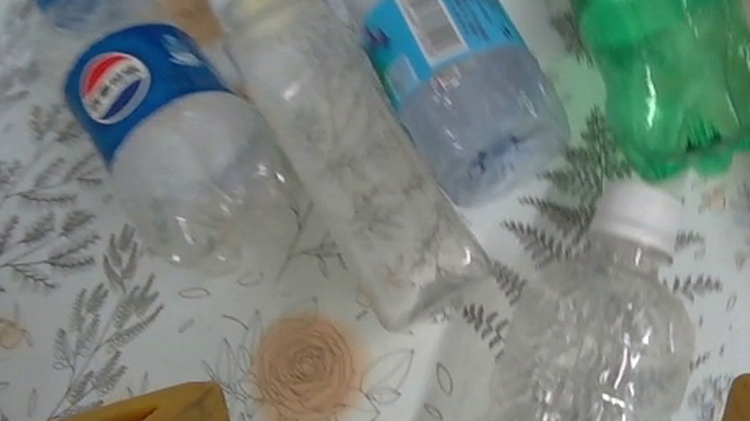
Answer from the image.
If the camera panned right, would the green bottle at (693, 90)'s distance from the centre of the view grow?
No.
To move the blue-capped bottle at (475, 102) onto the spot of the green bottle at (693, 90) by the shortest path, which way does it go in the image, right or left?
Right.
